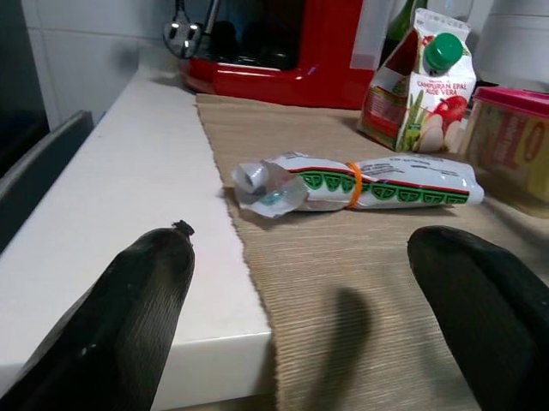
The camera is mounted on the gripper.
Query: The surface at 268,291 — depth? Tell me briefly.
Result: About 13.6 centimetres from the camera.
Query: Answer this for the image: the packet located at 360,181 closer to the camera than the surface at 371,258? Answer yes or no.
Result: No.
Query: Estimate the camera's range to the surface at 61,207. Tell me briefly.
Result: It's roughly 17.0 centimetres from the lens.
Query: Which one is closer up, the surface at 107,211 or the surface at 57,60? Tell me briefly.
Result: The surface at 107,211 is nearer the lens.
